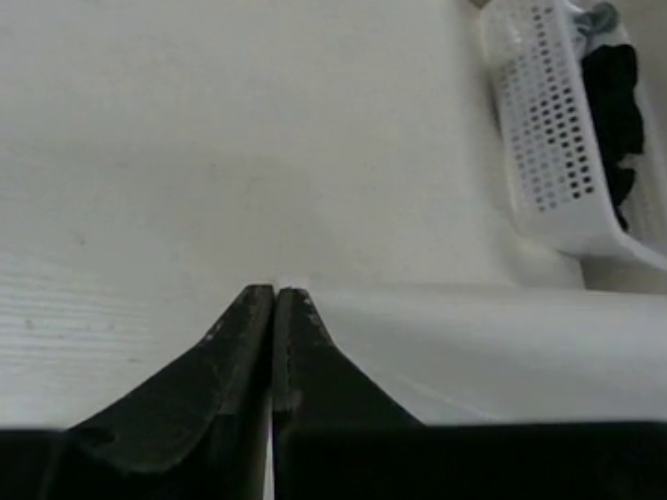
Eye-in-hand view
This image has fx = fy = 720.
Input: Say how far the surface at (264, 382) is from the surface at (134, 278). Use a full sentence.
Output: The real-world distance between the surface at (264, 382) and the surface at (134, 278) is approximately 27.6 cm.
Input: Say how far the surface at (443, 10) is from the surface at (139, 150). Use a full sentence.
Output: The real-world distance between the surface at (443, 10) and the surface at (139, 150) is approximately 46.8 cm.
Input: Say how far the surface at (386, 104) is from the surface at (347, 413). Use a full sentence.
Output: The real-world distance between the surface at (386, 104) and the surface at (347, 413) is approximately 55.5 cm.
Input: Depth estimate for the surface at (617, 271), please. Use a full sentence.
Output: From the viewpoint of this photo, the surface at (617, 271) is 89.5 cm away.
Input: If I'm looking through this camera, how far away is the surface at (134, 278)? Use a full sentence.
Output: Seen from the camera, the surface at (134, 278) lies at a depth of 37.3 cm.
